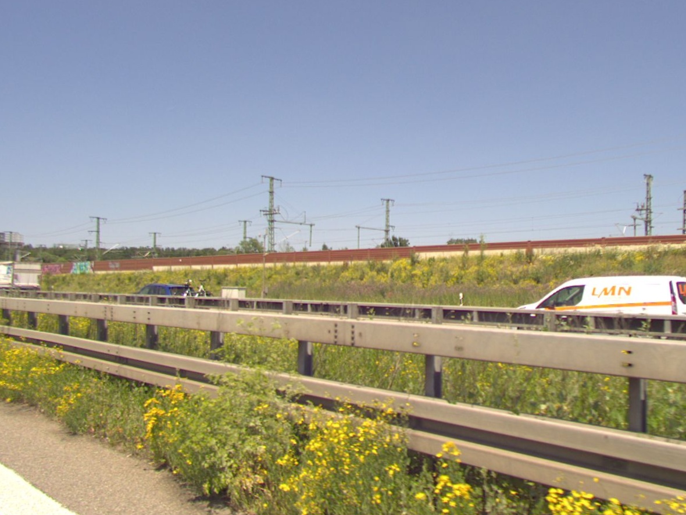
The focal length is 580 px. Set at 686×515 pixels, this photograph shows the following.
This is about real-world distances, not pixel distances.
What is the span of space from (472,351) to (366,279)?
30247mm

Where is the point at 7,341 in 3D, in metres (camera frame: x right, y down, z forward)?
(-4.84, 1.20, 8.86)

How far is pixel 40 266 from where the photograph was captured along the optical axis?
195 feet

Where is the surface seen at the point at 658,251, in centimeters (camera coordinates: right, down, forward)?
(1677, -33, 2948)

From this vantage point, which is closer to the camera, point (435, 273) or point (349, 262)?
point (435, 273)

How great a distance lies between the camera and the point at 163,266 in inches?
2985

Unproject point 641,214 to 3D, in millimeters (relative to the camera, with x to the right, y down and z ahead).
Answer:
(37082, -5185, 69348)

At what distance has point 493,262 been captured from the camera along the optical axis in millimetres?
36713

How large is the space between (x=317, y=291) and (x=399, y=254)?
25.1 feet

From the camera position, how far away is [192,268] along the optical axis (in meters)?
70.0

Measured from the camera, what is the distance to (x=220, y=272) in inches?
2424

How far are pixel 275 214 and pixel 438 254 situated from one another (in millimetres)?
37749

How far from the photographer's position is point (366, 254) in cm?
4861

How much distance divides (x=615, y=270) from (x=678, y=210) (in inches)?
1257

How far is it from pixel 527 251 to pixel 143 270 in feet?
188

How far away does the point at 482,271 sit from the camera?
36081mm

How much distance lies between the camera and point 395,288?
37.4 meters

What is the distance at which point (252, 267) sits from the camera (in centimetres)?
6086

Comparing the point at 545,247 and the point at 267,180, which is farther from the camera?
the point at 267,180

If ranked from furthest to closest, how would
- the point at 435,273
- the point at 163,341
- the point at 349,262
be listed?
the point at 349,262 > the point at 435,273 > the point at 163,341

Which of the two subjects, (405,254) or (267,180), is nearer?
(405,254)

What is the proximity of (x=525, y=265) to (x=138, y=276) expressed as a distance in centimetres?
5603

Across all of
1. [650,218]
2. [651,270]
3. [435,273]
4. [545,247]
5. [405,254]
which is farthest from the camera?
[650,218]
